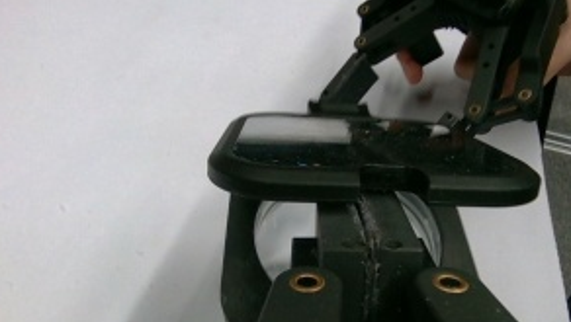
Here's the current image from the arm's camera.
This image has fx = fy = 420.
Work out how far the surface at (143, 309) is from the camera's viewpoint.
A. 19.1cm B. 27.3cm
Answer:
A. 19.1cm
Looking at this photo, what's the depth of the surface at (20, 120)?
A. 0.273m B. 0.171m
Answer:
A. 0.273m
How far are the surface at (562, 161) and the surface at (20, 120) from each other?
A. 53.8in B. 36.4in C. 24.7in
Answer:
A. 53.8in
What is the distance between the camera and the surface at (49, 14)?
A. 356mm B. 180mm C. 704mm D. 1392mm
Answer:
A. 356mm
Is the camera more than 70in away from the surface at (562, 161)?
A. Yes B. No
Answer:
B. No
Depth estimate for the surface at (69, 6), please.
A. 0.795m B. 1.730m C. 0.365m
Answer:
C. 0.365m
